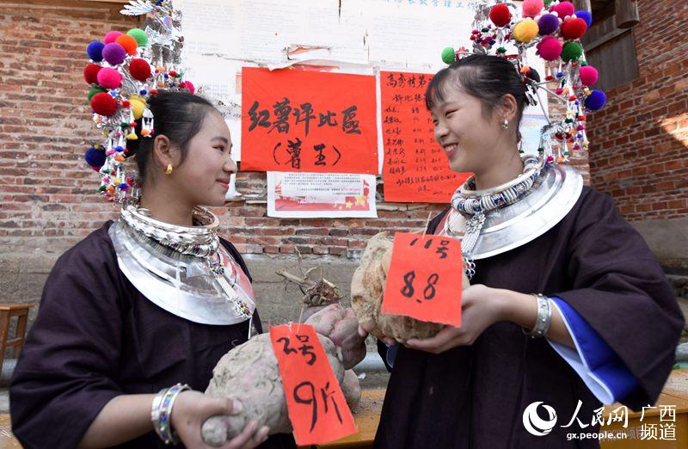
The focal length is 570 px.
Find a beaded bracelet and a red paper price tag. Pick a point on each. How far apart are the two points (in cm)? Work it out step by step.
Beaded bracelet: at (166, 412), depth ≈ 85.7 cm
Red paper price tag: at (310, 386), depth ≈ 92.2 cm
Offset in the image plane ≈ 21.5 cm
Depth offset = 92.2 − 85.7 = 6.5 cm
Straight-line distance = √(offset in the image plane² + depth offset²) = √(21.5² + 6.5²) = 22.5 cm
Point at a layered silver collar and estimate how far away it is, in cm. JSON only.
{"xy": [182, 273], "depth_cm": 109.7}
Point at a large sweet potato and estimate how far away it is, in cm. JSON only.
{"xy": [261, 388], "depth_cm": 90.7}
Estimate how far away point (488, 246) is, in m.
1.031
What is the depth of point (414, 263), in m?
0.871
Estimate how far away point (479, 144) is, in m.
1.075
